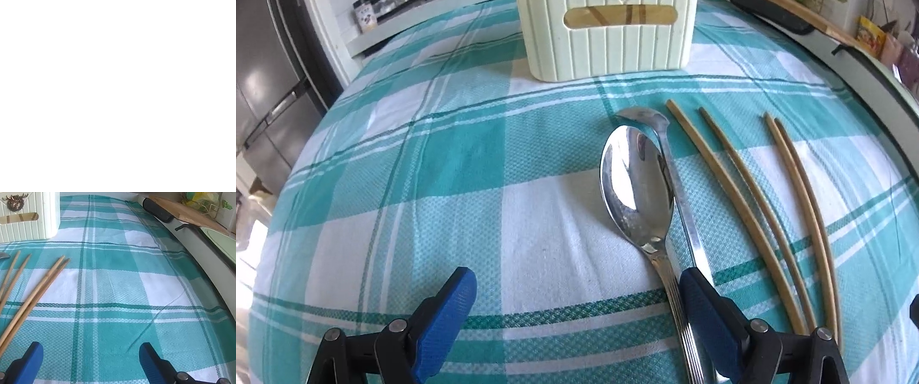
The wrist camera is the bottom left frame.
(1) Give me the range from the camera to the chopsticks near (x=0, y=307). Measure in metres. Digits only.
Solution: 0.160
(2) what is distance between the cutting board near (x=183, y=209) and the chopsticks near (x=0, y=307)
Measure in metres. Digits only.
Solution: 0.580
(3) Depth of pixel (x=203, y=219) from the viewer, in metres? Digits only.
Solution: 0.450
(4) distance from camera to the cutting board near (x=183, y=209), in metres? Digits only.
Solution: 0.475
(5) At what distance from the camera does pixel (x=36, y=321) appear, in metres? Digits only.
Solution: 0.165
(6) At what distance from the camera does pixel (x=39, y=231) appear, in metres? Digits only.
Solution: 0.295
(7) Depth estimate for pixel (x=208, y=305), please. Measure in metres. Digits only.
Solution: 0.240
